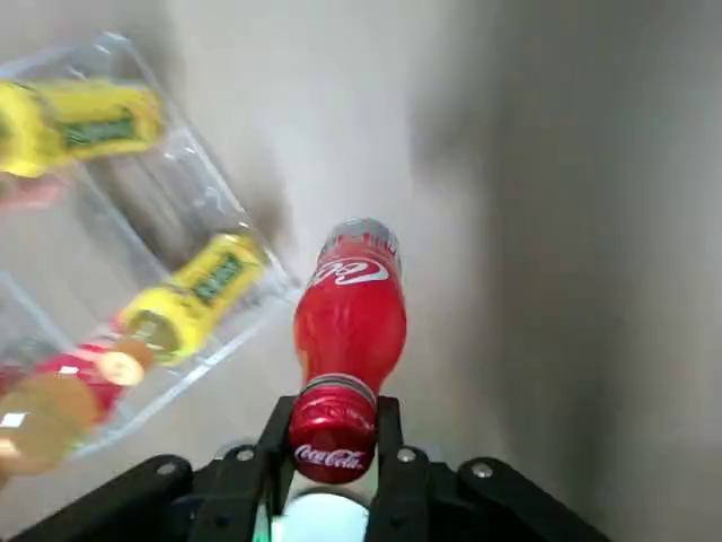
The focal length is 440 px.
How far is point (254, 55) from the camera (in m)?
0.41
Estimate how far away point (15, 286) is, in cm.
56.4
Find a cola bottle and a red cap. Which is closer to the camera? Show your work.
Cola bottle: at (350, 324), depth: about 16.0 cm
Red cap: at (332, 431), depth: about 12.2 cm
Compare the depths: 12.2 < 16.0
Closer: red cap
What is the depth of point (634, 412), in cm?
51.4
